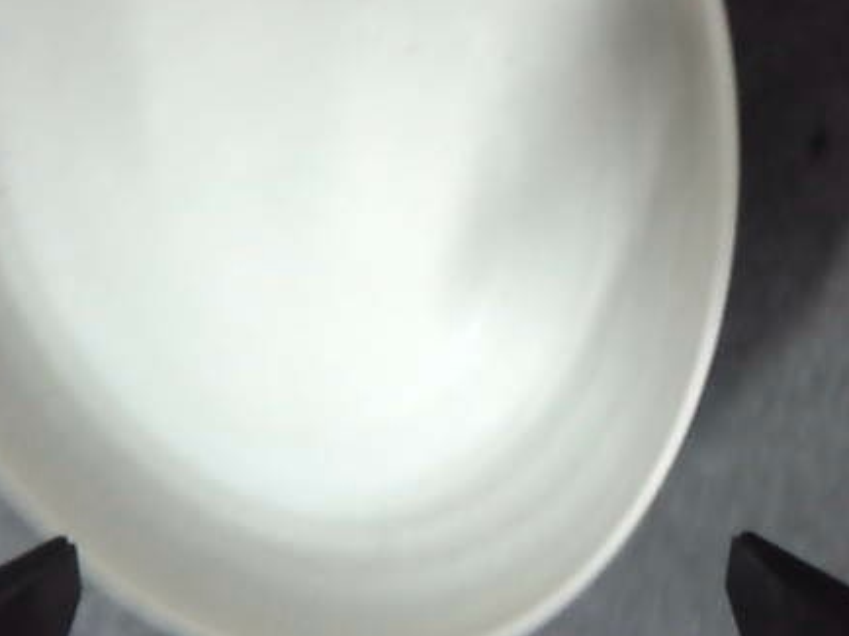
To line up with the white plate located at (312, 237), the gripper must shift left.
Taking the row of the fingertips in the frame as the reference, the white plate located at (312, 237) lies above it.
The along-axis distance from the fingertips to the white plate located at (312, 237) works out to 8.1 cm.
